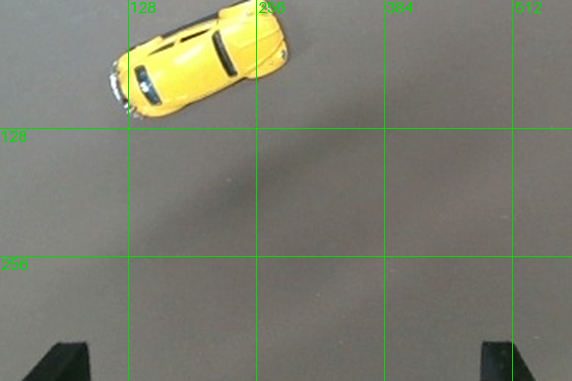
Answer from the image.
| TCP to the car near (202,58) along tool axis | 23cm |
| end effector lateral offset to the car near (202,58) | left by 7cm |
